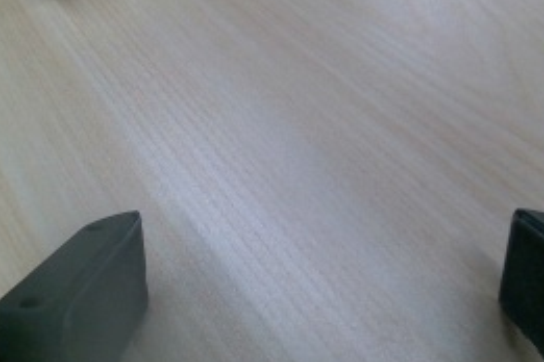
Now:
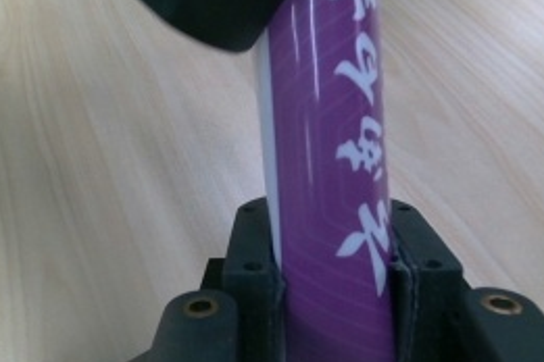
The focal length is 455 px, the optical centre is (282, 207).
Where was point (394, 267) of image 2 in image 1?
on the gripper
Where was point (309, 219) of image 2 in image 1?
out of view
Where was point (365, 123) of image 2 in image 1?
moved
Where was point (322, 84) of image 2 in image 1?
moved
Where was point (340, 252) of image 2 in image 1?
out of view
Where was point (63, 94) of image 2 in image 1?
out of view
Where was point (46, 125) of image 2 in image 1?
out of view
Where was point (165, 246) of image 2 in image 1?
out of view
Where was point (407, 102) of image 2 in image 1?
out of view
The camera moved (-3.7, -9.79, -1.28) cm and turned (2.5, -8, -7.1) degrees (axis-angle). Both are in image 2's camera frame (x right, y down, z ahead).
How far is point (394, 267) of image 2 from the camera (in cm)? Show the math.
Same point in image 1: it moves with the camera, so can't triangulate
Depth ≈ 8.0 cm
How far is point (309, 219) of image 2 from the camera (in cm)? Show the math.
Same point in image 1: out of view, so can't triangulate
Depth ≈ 7.7 cm
